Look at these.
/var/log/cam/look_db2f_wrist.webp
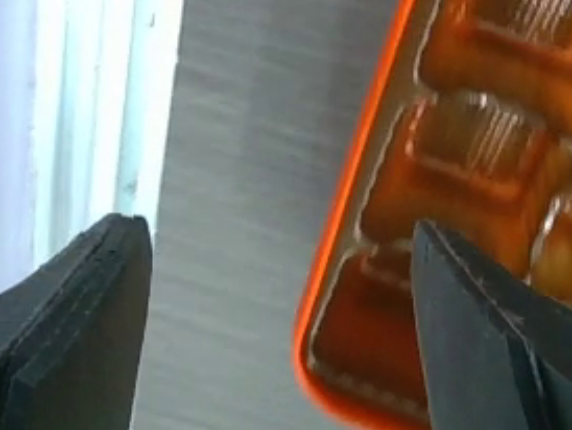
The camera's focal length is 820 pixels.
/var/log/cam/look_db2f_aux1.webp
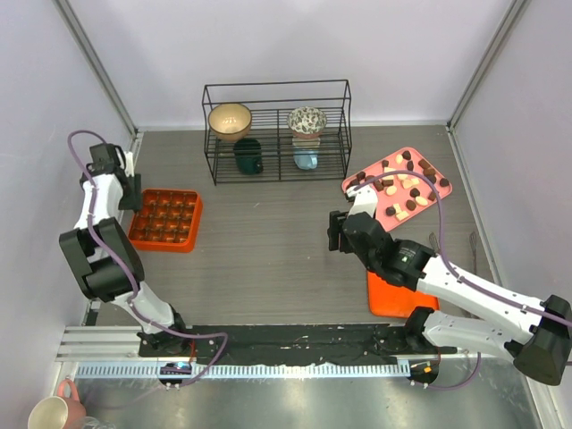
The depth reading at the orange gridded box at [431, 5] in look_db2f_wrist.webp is 17.1 cm.
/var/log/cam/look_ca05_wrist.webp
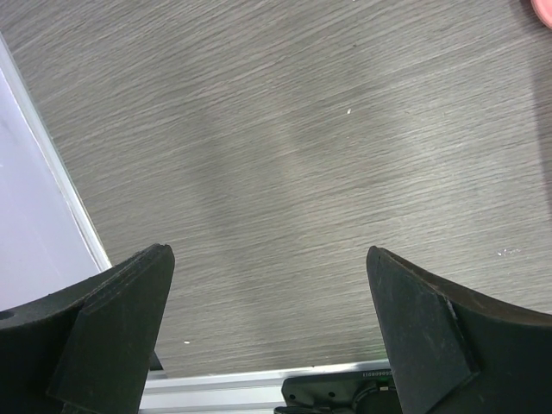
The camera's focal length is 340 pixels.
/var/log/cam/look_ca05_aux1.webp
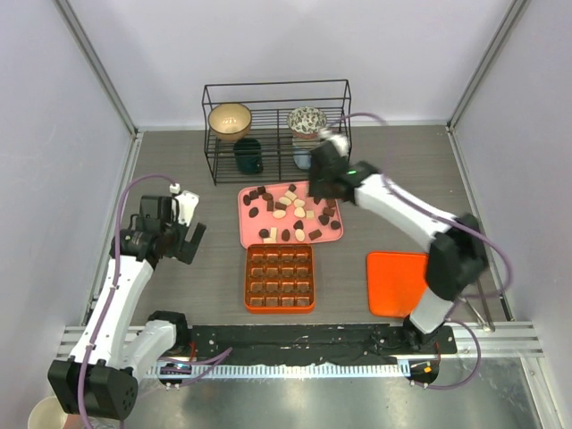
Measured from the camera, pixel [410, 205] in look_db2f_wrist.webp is 23.2 cm away.
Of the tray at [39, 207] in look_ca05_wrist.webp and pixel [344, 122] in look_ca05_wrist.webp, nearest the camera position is pixel [344, 122] in look_ca05_wrist.webp.
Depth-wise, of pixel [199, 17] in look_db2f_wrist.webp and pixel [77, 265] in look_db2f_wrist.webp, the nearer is pixel [77, 265] in look_db2f_wrist.webp.
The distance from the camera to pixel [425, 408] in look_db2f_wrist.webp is 22.0 cm.
